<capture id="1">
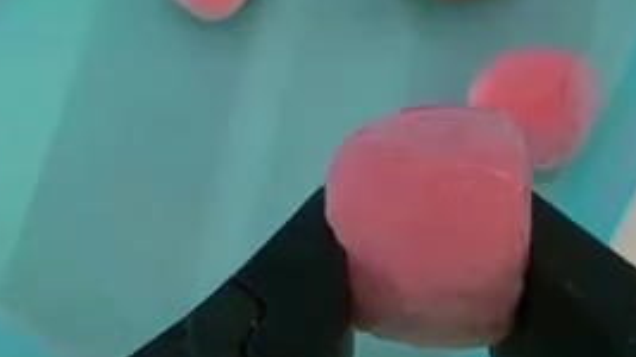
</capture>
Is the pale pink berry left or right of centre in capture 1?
Right.
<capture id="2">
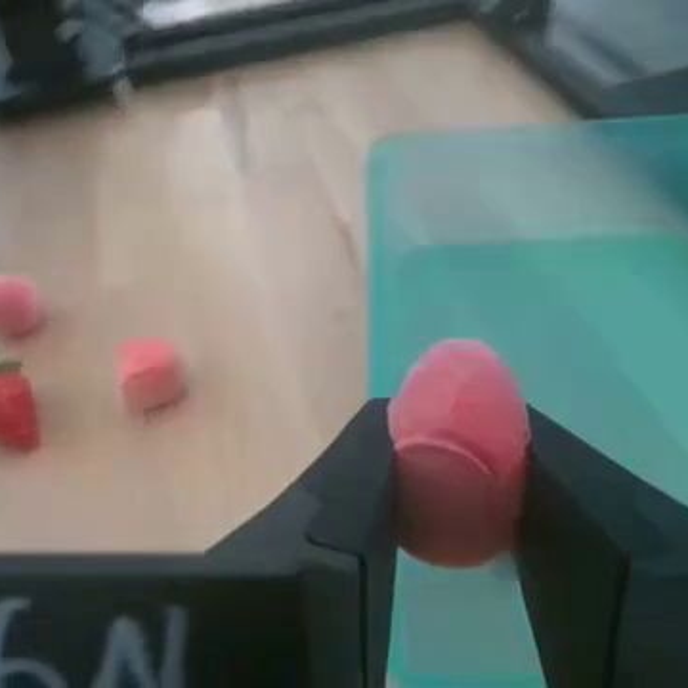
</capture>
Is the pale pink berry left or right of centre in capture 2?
Right.
